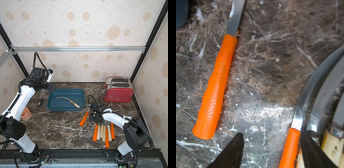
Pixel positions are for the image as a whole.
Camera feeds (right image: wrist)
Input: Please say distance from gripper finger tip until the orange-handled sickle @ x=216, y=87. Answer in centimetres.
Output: 9.2 centimeters
